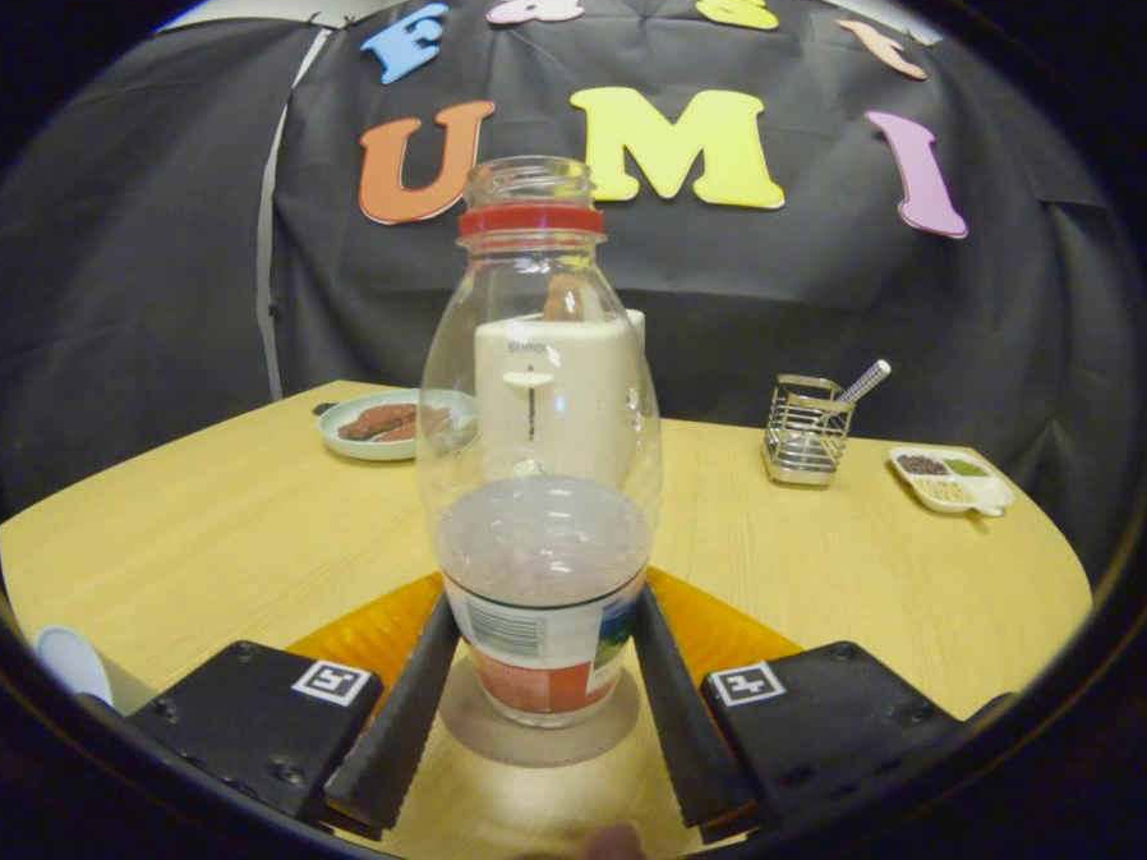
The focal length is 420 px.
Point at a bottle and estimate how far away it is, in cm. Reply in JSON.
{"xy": [537, 449], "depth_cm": 8.6}
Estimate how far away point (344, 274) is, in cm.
79.6
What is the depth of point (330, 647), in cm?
8.1
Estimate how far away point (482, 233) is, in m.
0.087
